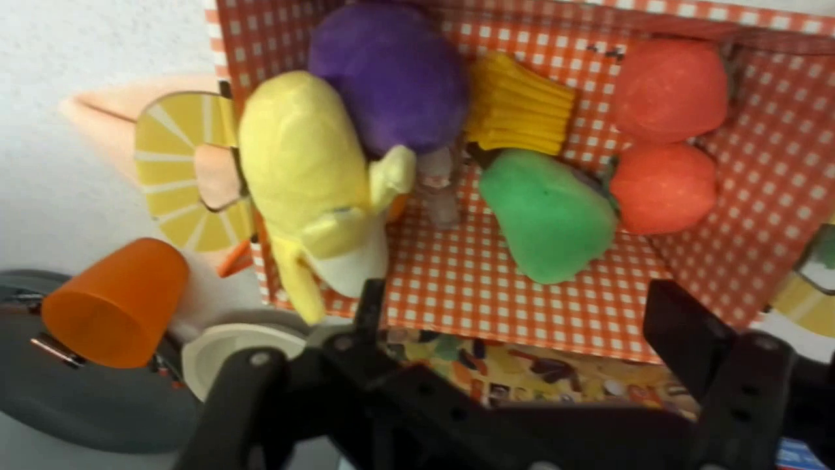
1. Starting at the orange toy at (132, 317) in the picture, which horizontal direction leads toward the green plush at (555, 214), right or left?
Right
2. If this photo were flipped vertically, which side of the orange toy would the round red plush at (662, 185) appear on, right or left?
Right
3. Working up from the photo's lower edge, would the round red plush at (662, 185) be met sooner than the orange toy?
No
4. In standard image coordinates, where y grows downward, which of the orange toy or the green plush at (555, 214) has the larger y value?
The orange toy
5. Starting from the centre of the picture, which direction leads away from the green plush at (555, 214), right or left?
Left
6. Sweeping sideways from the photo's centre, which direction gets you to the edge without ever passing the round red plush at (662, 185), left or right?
Left
